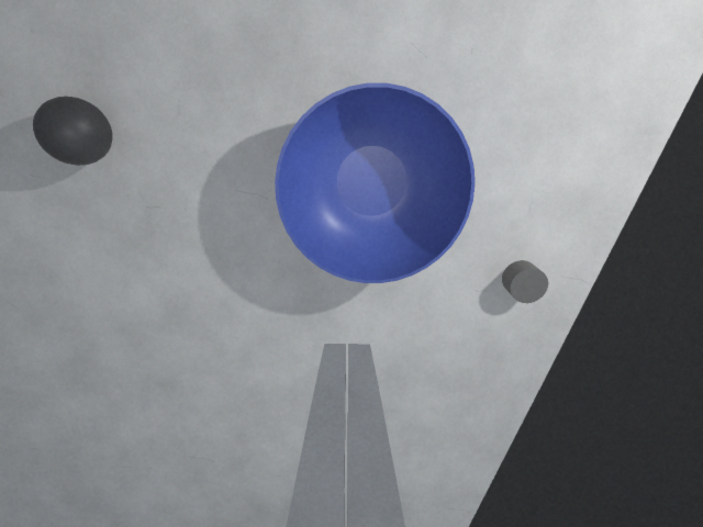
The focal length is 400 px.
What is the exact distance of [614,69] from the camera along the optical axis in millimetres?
360

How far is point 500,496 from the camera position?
161.9cm

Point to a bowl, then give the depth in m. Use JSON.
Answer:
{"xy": [375, 182], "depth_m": 0.389}

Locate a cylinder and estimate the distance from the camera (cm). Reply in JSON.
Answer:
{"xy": [524, 281], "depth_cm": 40.3}

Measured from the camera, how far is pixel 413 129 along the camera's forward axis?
0.360m

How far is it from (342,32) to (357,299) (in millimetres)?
254

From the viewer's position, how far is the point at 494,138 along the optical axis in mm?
380

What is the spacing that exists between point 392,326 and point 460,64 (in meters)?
0.267

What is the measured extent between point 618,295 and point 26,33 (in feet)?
5.048

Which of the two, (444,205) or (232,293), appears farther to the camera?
(232,293)

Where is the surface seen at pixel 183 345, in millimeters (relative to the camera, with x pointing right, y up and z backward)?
(-188, -92, -454)

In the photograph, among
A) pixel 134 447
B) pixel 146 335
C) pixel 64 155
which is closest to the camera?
pixel 64 155

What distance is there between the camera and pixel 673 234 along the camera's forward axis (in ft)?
4.095

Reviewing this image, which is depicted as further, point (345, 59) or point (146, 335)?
point (146, 335)

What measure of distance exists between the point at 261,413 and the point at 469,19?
1.525ft

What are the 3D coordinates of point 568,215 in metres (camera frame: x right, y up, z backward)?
(0.218, 0.048, -0.405)

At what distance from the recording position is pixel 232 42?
1.152 ft

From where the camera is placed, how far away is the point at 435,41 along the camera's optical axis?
1.153 ft

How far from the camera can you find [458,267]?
0.424m

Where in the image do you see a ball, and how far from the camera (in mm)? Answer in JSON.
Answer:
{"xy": [73, 131], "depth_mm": 325}
